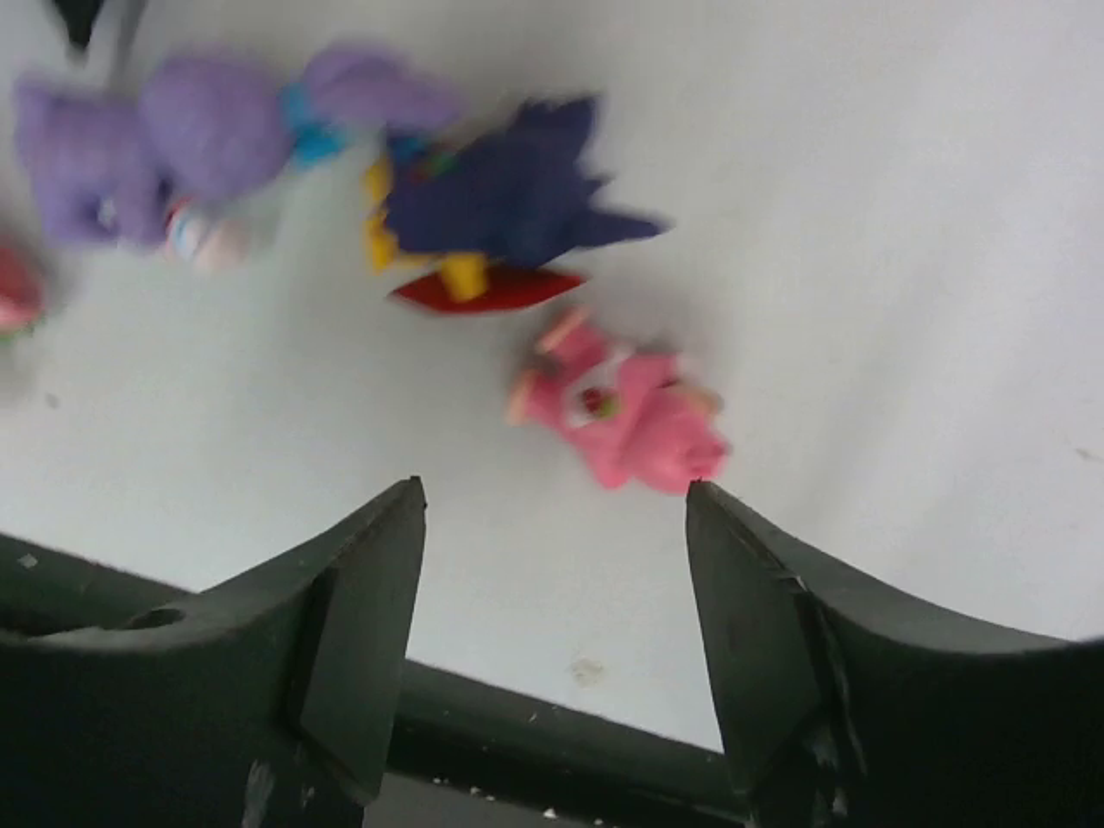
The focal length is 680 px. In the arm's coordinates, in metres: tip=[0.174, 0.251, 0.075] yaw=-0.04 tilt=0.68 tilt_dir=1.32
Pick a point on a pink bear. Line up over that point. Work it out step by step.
Pink bear: at (630, 420)
Spot straight below the gripper: (523, 427)
Offset right in the image ≈ 0.028 m
Offset up in the image ≈ 0.007 m
Image right, in the arm's axes = (cos(yaw), sin(yaw)) = (cos(-0.04), sin(-0.04)) = (0.999, -0.040)
Image up, in the arm's axes = (-sin(yaw), cos(yaw)) = (0.040, 0.999)
Move = offset right × image right + offset up × image up = 0.028 × (0.999, -0.040) + 0.007 × (0.040, 0.999) = (0.028, 0.006) m
Goal = tip + move = (0.174, 0.251) + (0.028, 0.006) = (0.202, 0.257) m
Distance to move = √(0.028² + 0.006²) = 0.029 m
Already lined up (within 0.02 m)? 0.029 ≥ 0.02, so no
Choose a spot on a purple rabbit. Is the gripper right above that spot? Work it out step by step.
Purple rabbit: at (175, 140)
Spot straight below the gripper: (523, 427)
Offset right in the image ≈ -0.077 m
Offset up in the image ≈ 0.077 m
Image right, in the arm's axes = (cos(yaw), sin(yaw)) = (cos(-0.04), sin(-0.04)) = (0.999, -0.040)
Image up, in the arm's axes = (-sin(yaw), cos(yaw)) = (0.040, 0.999)
Move = offset right × image right + offset up × image up = -0.077 × (0.999, -0.040) + 0.077 × (0.040, 0.999) = (-0.074, 0.080) m
Goal = tip + move = (0.174, 0.251) + (-0.074, 0.080) = (0.100, 0.331) m
Distance to move = √((-0.074)² + 0.080²) = 0.109 m
Lined up (within 0.02 m)? 0.109 ≥ 0.02, so no
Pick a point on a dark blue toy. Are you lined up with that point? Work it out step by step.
Dark blue toy: at (509, 197)
Spot straight below the gripper: (523, 427)
Offset right in the image ≈ -0.005 m
Offset up in the image ≈ 0.066 m
Image right, in the arm's axes = (cos(yaw), sin(yaw)) = (cos(-0.04), sin(-0.04)) = (0.999, -0.040)
Image up, in the arm's axes = (-sin(yaw), cos(yaw)) = (0.040, 0.999)
Move = offset right × image right + offset up × image up = -0.005 × (0.999, -0.040) + 0.066 × (0.040, 0.999) = (-0.002, 0.066) m
Goal = tip + move = (0.174, 0.251) + (-0.002, 0.066) = (0.172, 0.317) m
Distance to move = √((-0.002)² + 0.066²) = 0.066 m
Lined up (within 0.02 m)? 0.066 ≥ 0.02, so no
